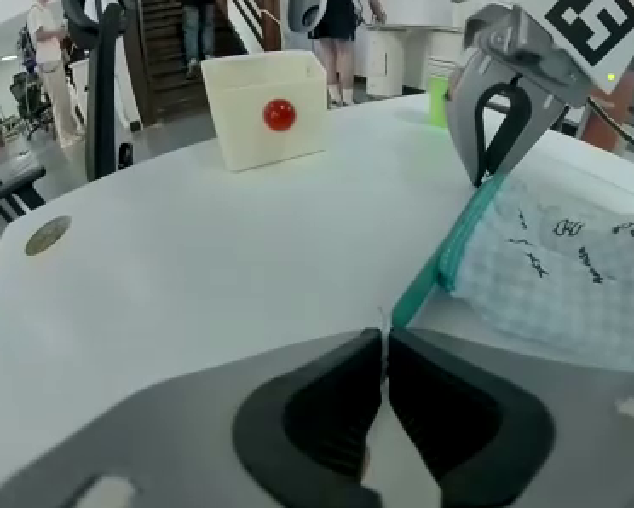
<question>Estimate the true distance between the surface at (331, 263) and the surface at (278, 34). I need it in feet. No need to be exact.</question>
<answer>10 ft</answer>
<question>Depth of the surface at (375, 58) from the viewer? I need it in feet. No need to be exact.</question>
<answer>Looks like 7 ft.</answer>
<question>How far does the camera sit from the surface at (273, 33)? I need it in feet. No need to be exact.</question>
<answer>About 7 ft from the camera.</answer>
